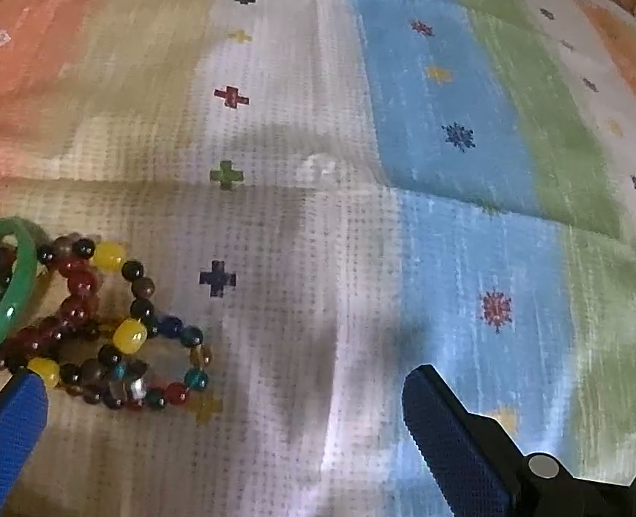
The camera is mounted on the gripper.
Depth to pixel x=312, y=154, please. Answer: 22.6 cm from the camera.
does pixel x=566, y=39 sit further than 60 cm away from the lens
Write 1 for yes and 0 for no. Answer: 0
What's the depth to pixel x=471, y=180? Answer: I'd say 25.5 cm.
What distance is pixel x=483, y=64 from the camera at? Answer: The camera is 31.8 cm from pixel x=483, y=64.
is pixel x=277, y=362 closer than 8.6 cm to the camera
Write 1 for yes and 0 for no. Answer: 0
